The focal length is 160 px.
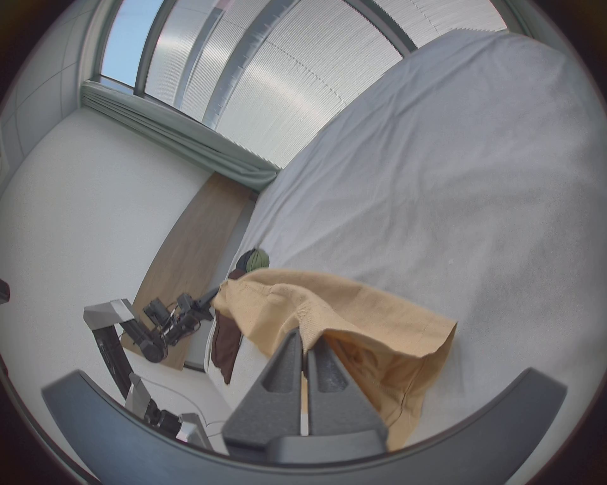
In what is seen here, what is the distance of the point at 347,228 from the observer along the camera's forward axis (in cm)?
32.1

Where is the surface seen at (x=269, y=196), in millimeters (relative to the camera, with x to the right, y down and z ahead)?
(-225, -309, 1072)

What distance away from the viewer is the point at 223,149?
1116 mm

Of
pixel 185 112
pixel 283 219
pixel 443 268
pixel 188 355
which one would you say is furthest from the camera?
pixel 185 112

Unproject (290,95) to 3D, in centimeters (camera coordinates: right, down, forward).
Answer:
(-8.6, -101.2, 88.5)

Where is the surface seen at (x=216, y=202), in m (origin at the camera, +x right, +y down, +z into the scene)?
(-0.699, -0.326, 1.210)

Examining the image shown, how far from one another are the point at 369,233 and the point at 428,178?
0.444ft

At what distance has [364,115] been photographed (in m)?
0.517

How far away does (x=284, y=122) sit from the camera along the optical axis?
3.428 feet

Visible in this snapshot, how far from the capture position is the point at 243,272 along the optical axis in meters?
0.629

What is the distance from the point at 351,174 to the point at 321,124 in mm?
933

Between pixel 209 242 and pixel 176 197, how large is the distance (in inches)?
18.74

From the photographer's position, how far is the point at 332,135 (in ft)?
2.291

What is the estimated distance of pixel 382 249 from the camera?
0.775 ft

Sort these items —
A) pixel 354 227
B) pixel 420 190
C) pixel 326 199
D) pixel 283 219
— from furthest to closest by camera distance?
1. pixel 283 219
2. pixel 326 199
3. pixel 354 227
4. pixel 420 190

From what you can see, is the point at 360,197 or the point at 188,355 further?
the point at 188,355

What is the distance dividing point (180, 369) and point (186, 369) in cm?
3.7

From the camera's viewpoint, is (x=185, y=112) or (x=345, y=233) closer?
(x=345, y=233)

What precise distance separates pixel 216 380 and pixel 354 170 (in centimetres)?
92.9

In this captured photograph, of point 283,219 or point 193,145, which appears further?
point 193,145

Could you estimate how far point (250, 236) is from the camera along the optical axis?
38.13 inches

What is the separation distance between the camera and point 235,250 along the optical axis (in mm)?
1173

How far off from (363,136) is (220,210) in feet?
3.750
